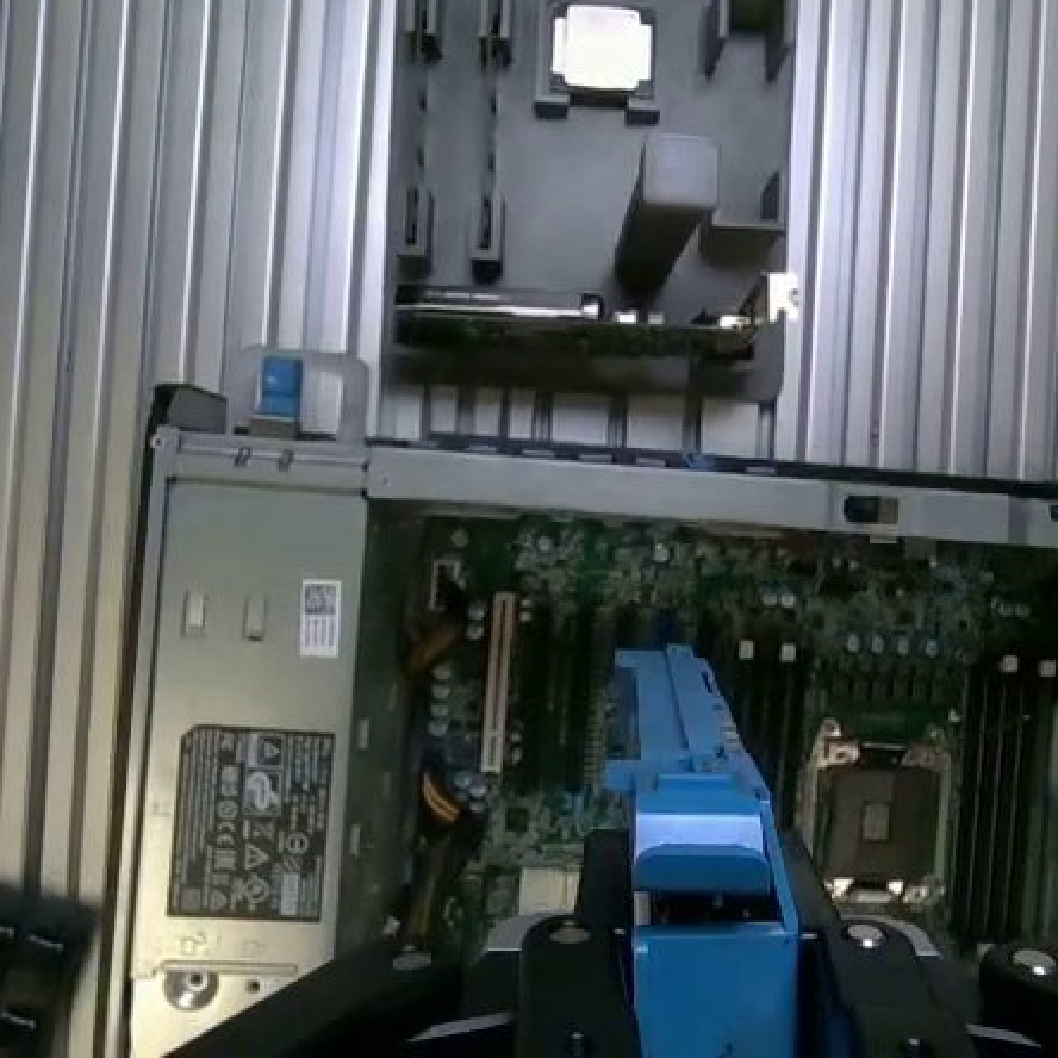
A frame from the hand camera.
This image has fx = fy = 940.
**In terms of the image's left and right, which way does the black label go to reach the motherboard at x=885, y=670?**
right

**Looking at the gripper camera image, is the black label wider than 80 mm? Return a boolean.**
false

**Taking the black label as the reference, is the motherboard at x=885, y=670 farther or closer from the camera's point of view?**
farther

